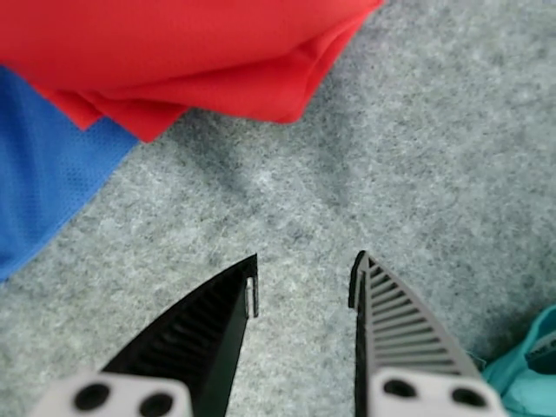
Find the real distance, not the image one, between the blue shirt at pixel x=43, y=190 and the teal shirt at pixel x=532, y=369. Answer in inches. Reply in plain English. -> The blue shirt at pixel x=43, y=190 and the teal shirt at pixel x=532, y=369 sit about 6.9 inches from each other.
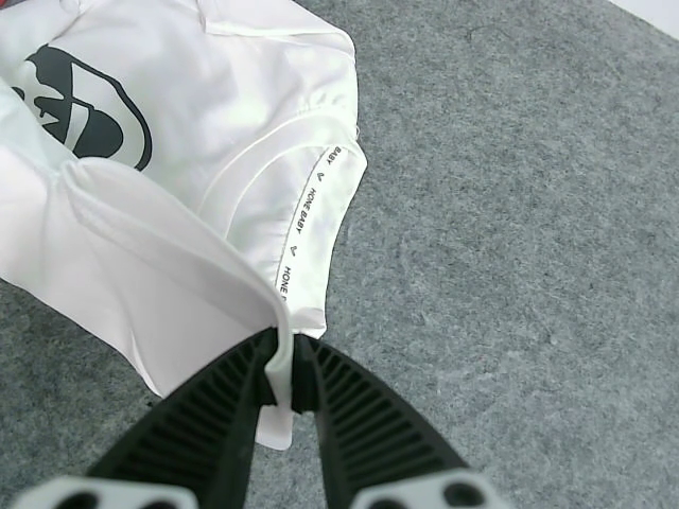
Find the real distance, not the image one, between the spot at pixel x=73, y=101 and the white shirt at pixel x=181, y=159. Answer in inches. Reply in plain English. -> The spot at pixel x=73, y=101 and the white shirt at pixel x=181, y=159 sit about 2.4 inches from each other.
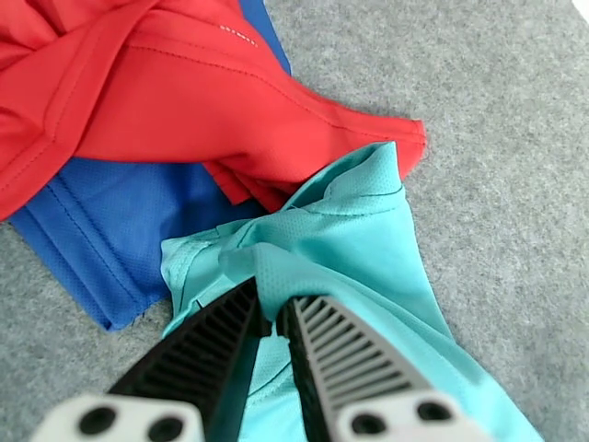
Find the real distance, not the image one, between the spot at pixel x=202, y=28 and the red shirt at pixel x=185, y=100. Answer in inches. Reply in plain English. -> The spot at pixel x=202, y=28 and the red shirt at pixel x=185, y=100 sit about 1.1 inches from each other.
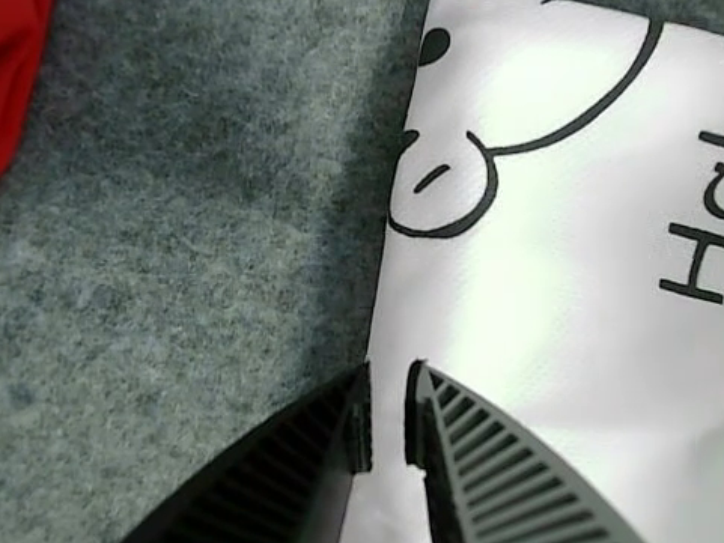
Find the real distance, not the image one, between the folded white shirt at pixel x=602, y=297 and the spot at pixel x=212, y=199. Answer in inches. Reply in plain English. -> The folded white shirt at pixel x=602, y=297 and the spot at pixel x=212, y=199 sit about 4.0 inches from each other.
